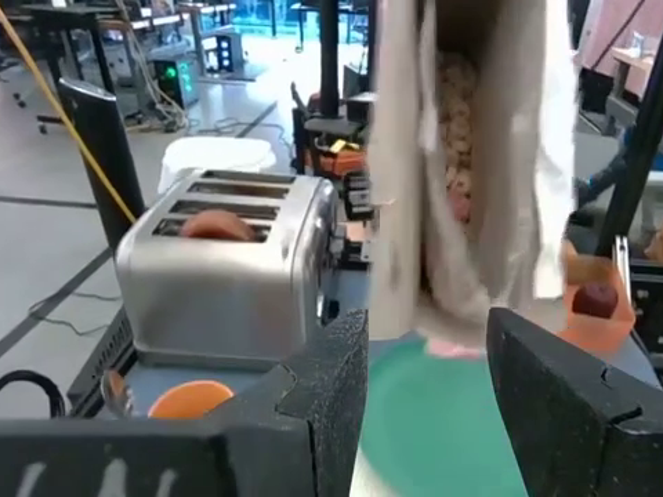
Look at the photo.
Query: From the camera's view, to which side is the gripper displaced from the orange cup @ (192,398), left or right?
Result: Right
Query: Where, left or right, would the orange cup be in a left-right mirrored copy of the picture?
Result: Right
